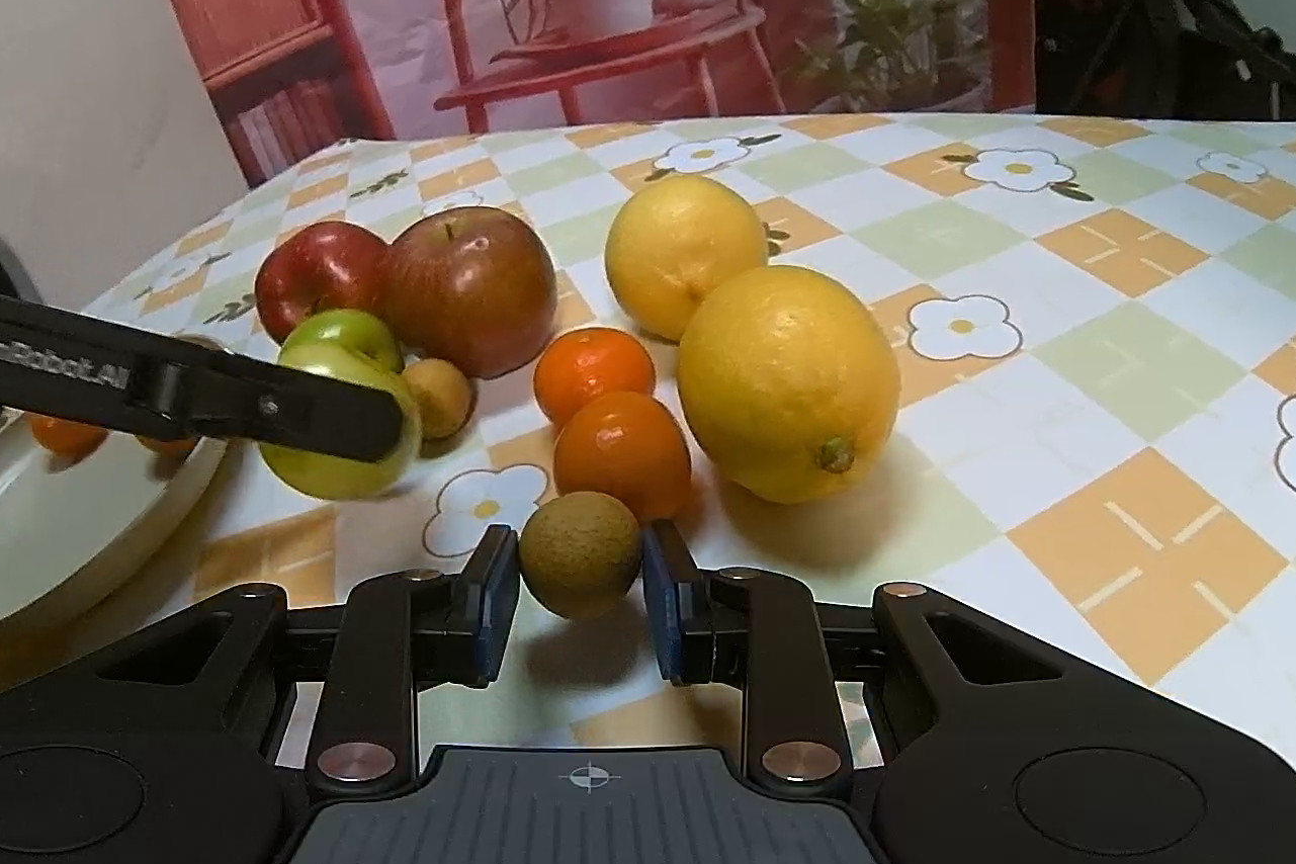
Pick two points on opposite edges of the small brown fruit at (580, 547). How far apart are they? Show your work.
Real span ≈ 2.4 cm
Opposite edges: (580, 492), (580, 615)
Span in the image = 615 - 492 = 123 px
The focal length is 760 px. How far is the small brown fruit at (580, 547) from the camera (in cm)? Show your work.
Distance = focal length × real span / span in the image = 760 × 2.4 / 123 = 14.8 cm
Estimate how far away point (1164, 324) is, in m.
0.197
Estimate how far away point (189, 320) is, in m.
0.434
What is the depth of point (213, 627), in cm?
8.1
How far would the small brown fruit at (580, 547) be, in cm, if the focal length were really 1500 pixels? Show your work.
Distance = focal length × real span / span in the image = 1500 × 2.4 / 123 = 29.3 cm
